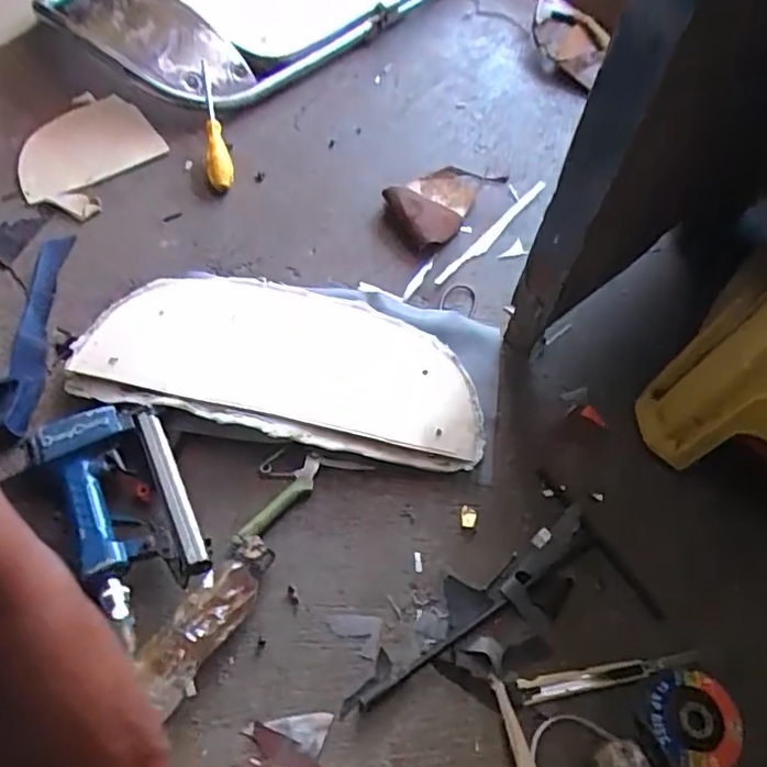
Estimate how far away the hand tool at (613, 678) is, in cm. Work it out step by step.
Edge pixels: (510, 691), (696, 659)
Physical size parallel to the image plane ≈ 17.4 cm
Apparent size = √((696 - 510)² + (691 - 659)²) = 189 px
Focal length ≈ 620 px
Distance = focal length × physical size / apparent size = 620 × 17.4 / 189 = 57.1 cm
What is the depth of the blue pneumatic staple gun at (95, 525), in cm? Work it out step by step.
Edge pixels: (43, 426), (124, 622)
Physical size parallel to the image plane ≈ 20.5 cm
Apparent size = √((124 - 43)² + (622 - 426)²) = 212 px
Distance = focal length × physical size / apparent size = 620 × 20.5 / 212 = 60.0 cm
